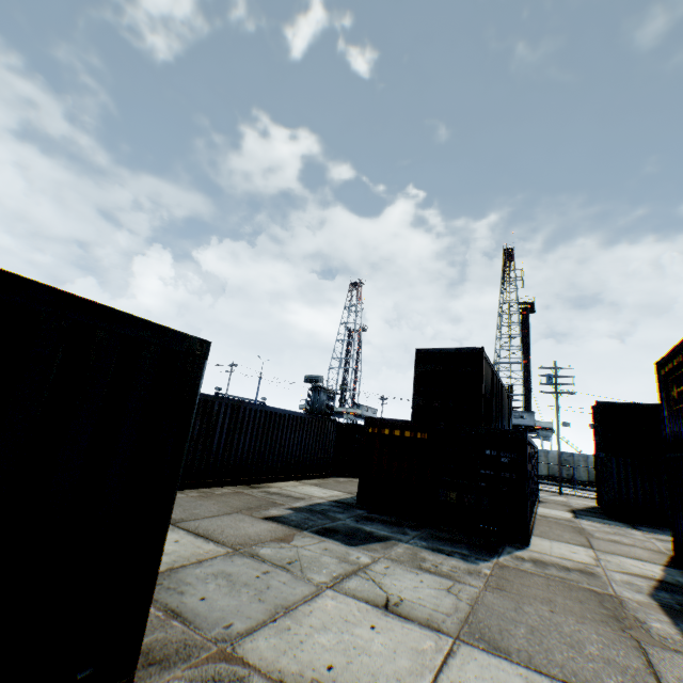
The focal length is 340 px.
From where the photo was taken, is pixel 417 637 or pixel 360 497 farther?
pixel 360 497

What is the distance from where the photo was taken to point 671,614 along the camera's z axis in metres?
5.84

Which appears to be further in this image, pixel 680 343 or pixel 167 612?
pixel 680 343

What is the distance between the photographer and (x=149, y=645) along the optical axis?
3422 millimetres

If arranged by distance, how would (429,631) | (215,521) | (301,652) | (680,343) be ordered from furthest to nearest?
(680,343)
(215,521)
(429,631)
(301,652)

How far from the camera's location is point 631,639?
188 inches

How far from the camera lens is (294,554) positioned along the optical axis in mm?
6383

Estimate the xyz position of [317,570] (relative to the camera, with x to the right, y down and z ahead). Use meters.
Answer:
(-0.41, 3.88, 5.79)

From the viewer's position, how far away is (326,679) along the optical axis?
10.7 ft

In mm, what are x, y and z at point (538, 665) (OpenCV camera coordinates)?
(2252, 3705, 3906)

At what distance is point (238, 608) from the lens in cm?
429

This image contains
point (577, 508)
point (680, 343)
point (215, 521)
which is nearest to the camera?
point (215, 521)

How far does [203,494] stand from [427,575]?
7.11 metres

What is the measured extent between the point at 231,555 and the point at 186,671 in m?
2.95

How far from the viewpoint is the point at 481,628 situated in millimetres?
4574

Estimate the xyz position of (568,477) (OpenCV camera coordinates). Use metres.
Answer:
(25.01, 15.00, 37.66)

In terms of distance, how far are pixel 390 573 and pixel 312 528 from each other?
8.81ft

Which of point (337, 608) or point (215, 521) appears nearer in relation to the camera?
point (337, 608)

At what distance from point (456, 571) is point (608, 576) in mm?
3764

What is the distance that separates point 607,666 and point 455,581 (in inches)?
92.9

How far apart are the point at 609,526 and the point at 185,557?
16.2 metres

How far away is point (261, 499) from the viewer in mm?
10633

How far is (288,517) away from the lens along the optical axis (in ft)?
29.5
